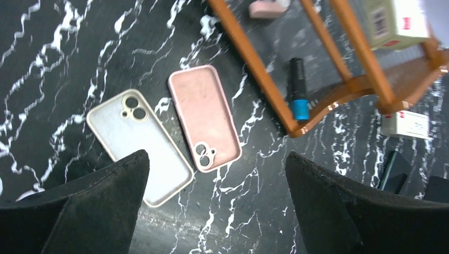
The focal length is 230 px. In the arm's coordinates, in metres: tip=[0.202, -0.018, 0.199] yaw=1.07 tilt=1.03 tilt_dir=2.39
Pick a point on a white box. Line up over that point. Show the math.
White box: pixel (398, 26)
Going straight down, the gripper lands at: (167, 154)
Error right in the picture ≈ 0.203 m
Error up in the picture ≈ 0.134 m
Picture right, in the arm's axes = (cos(yaw), sin(yaw)) = (cos(1.07), sin(1.07)) = (0.480, 0.877)
Picture up, in the arm's axes = (-sin(yaw), cos(yaw)) = (-0.877, 0.480)
Move = error right · picture right + error up · picture up = 0.203 · (0.480, 0.877) + 0.134 · (-0.877, 0.480) = (-0.020, 0.242) m
Goal = tip + move = (0.202, -0.018) + (-0.020, 0.242) = (0.182, 0.224) m
Length of the move = √((-0.020)² + 0.242²) = 0.243 m
Lined up to begin with (within 0.02 m)? 0.243 ≥ 0.02, so no
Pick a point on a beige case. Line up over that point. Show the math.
Beige case: pixel (126, 134)
Going straight down, the gripper lands at: (167, 154)
Error right in the picture ≈ -0.054 m
Error up in the picture ≈ 0.026 m
Picture right, in the arm's axes = (cos(yaw), sin(yaw)) = (cos(1.07), sin(1.07)) = (0.480, 0.877)
Picture up, in the arm's axes = (-sin(yaw), cos(yaw)) = (-0.877, 0.480)
Move = error right · picture right + error up · picture up = -0.054 · (0.480, 0.877) + 0.026 · (-0.877, 0.480) = (-0.049, -0.035) m
Goal = tip + move = (0.202, -0.018) + (-0.049, -0.035) = (0.153, -0.053) m
Length of the move = √((-0.049)² + (-0.035)²) = 0.060 m
Lined up to begin with (within 0.02 m)? 0.060 ≥ 0.02, so no
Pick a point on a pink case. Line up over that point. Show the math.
Pink case: pixel (195, 87)
Going straight down, the gripper lands at: (167, 154)
Error right in the picture ≈ 0.038 m
Error up in the picture ≈ 0.098 m
Picture right, in the arm's axes = (cos(yaw), sin(yaw)) = (cos(1.07), sin(1.07)) = (0.480, 0.877)
Picture up, in the arm's axes = (-sin(yaw), cos(yaw)) = (-0.877, 0.480)
Move = error right · picture right + error up · picture up = 0.038 · (0.480, 0.877) + 0.098 · (-0.877, 0.480) = (-0.068, 0.080) m
Goal = tip + move = (0.202, -0.018) + (-0.068, 0.080) = (0.134, 0.062) m
Length of the move = √((-0.068)² + 0.080²) = 0.105 m
Lined up to begin with (within 0.02 m)? 0.105 ≥ 0.02, so no
